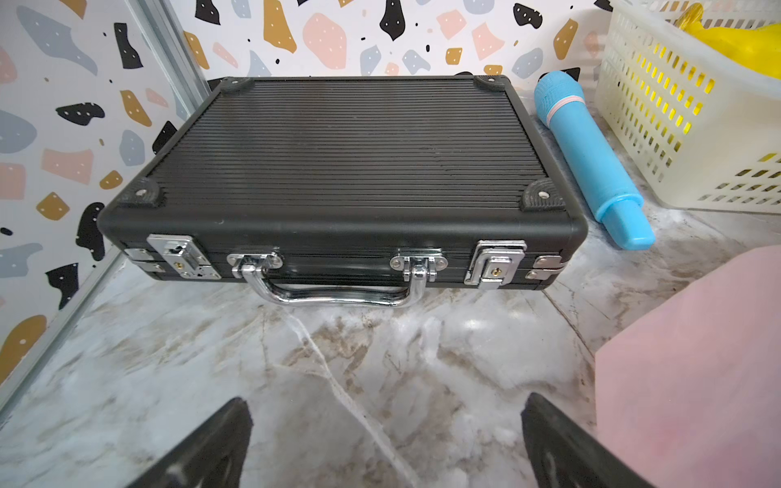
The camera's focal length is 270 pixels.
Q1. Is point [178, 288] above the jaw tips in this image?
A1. Yes.

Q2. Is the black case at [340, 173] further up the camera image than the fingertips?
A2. Yes.

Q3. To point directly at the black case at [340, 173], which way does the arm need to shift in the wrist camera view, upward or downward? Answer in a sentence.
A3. That's a move up.

